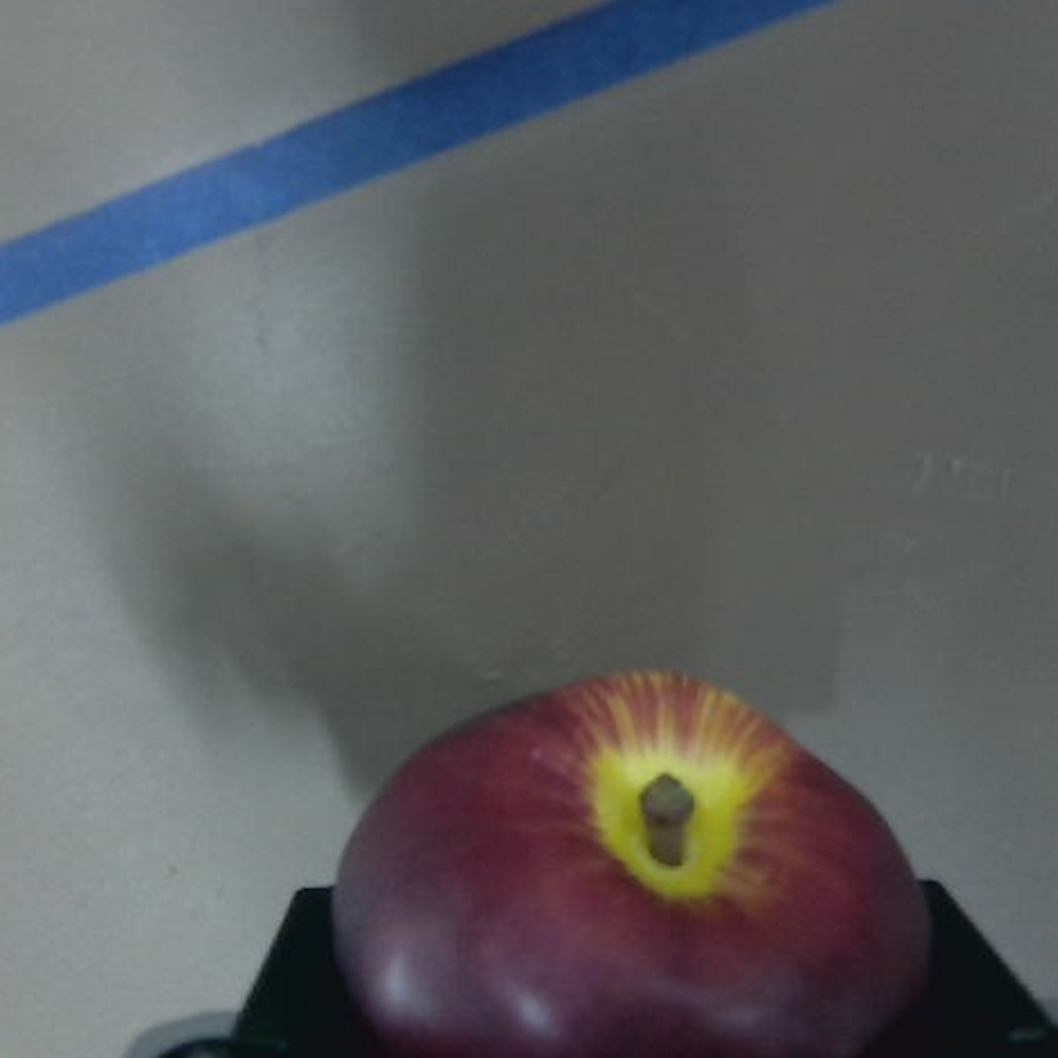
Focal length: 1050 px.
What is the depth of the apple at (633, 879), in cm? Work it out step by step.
Physical span ≈ 7.3 cm
Edge pixels: (338, 879), (914, 879)
Apparent span = 914 − 338 = 576 px
Depth = focal length × physical span / apparent span = 1050 × 7.3 / 576 = 13.3 cm
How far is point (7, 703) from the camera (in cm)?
17.0
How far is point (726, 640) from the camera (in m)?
0.171
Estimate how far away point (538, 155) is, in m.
0.145
